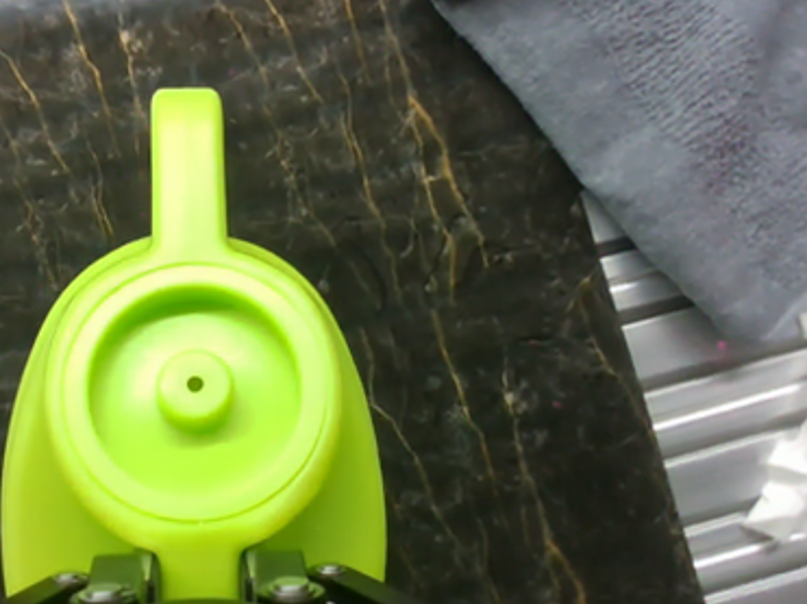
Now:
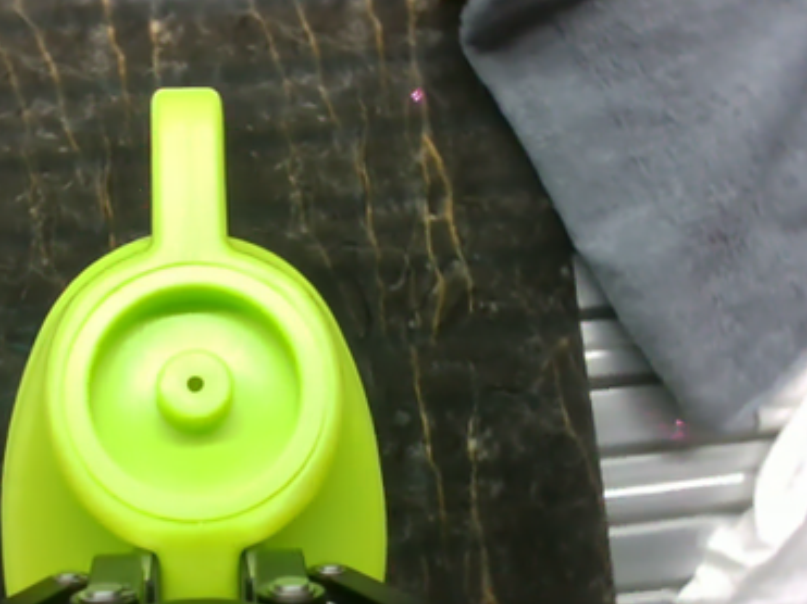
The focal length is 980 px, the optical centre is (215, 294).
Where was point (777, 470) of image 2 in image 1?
out of view
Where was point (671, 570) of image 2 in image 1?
[737, 493]
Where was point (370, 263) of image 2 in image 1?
[376, 234]
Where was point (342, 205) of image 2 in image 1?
[338, 181]
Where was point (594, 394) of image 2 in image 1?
[627, 327]
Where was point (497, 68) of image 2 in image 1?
[471, 18]
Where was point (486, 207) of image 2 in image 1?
[484, 159]
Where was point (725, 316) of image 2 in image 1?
[748, 227]
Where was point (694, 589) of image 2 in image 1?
[764, 509]
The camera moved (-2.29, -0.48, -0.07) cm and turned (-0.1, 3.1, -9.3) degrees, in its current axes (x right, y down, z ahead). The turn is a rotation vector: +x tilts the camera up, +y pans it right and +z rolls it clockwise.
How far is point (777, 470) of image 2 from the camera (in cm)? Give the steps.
Same point in image 1: out of view, so can't triangulate
Estimated depth ≈ 56.7 cm
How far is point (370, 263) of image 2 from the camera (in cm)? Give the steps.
Same point in image 1: (376, 234)
Lens distortion: small
Without the rotation = (376, 234) rotated by (0.1, -3.1, 9.3) degrees = (330, 255)
Shift in x = 330 − 370 = -40 px
Pixels from centre = 330 − 215 = 115 px
Depth = (focal length × move right − pixels from centre × move ahead) / shift = (980 × (-2.29) − 115 × (-0.07)) / (-40) = (-2244.2 − (-8.05)) / (-40) = -2236.15 / (-40) = 55.9 cm
